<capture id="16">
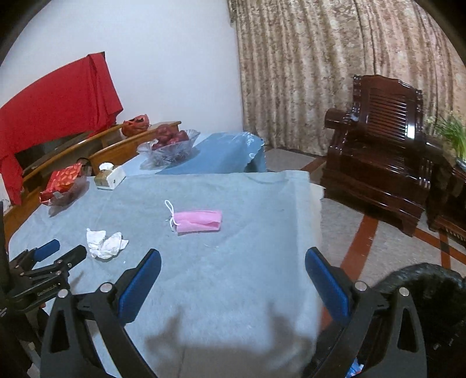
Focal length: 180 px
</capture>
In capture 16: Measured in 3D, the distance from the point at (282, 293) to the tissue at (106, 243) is 30.9 centimetres.
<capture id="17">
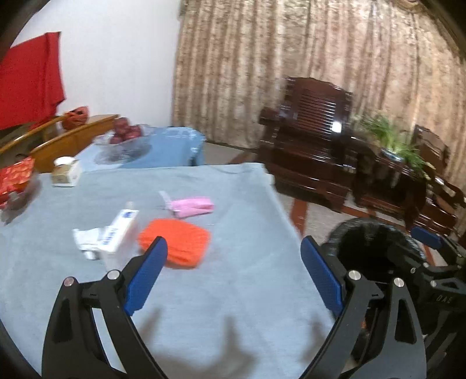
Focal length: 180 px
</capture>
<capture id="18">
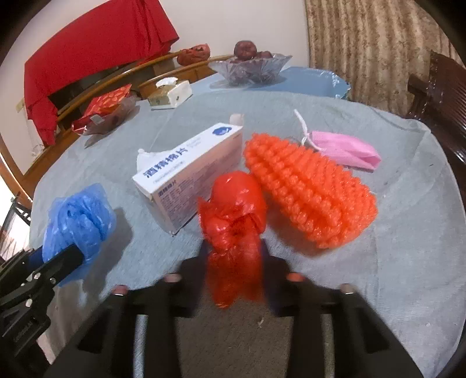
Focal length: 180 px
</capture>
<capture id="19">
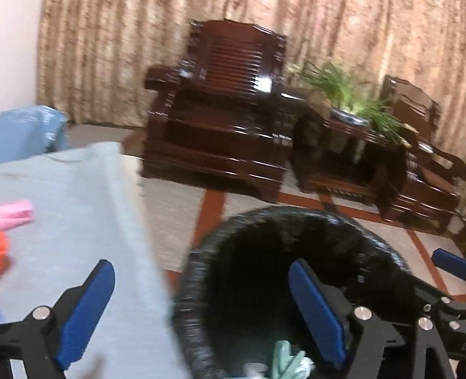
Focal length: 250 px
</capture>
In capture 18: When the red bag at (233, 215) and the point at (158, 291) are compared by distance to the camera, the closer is the point at (158, 291).
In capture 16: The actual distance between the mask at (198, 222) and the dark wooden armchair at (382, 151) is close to 145.9 centimetres.
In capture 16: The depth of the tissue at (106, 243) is 26.4 centimetres.
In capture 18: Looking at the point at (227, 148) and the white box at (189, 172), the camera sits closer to the white box at (189, 172).
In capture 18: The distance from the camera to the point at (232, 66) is 39.2 centimetres.
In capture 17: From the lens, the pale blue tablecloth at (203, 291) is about 22.3 centimetres away.
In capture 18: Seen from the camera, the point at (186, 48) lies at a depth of 106.3 centimetres.
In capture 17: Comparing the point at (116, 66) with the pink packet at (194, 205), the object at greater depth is the point at (116, 66).
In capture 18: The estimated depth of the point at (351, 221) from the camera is 8.4 centimetres.
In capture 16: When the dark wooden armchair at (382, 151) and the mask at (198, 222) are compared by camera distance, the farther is the dark wooden armchair.
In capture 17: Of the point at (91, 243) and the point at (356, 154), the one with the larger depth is the point at (356, 154).
